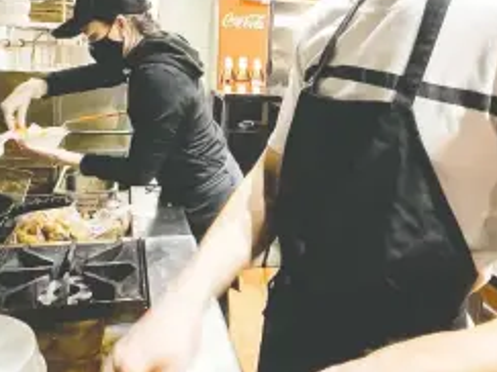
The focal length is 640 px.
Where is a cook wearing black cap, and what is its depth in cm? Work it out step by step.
Position in the image: (150, 103)
Edges: (76, 1), (215, 217)
Apparent size = √((215 − 76)² + (217 − 1)²) = 257 px
Real size ≈ 73.1 cm
Distance = focal length × real size / apparent size = 640 × 73.1 / 257 = 182.0 cm
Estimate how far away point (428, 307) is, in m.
0.756
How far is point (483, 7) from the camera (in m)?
0.728
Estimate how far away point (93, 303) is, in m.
1.002
